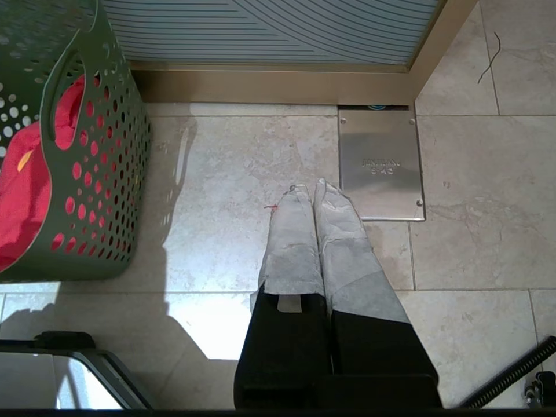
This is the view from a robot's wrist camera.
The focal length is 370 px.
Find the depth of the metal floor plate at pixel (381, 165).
73.3cm
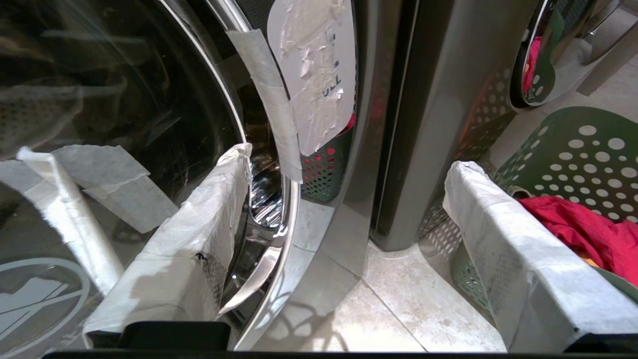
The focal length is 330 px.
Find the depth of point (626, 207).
52.7cm
